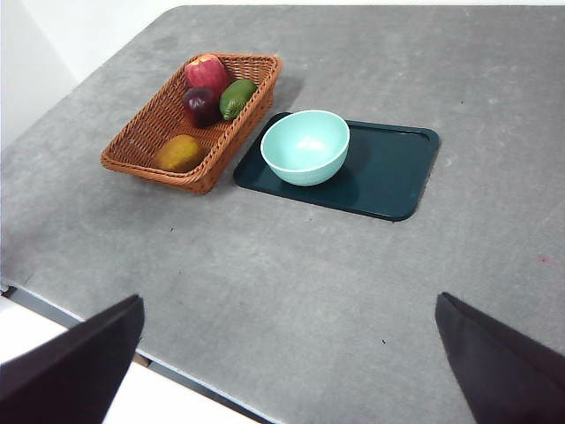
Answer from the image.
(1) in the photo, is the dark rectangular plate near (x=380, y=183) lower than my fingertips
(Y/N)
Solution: N
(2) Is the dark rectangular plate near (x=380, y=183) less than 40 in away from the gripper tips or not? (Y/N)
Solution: Y
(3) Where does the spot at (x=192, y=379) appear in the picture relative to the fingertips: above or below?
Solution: below
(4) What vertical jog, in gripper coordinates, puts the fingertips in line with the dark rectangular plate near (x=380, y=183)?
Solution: down by 3.3 in
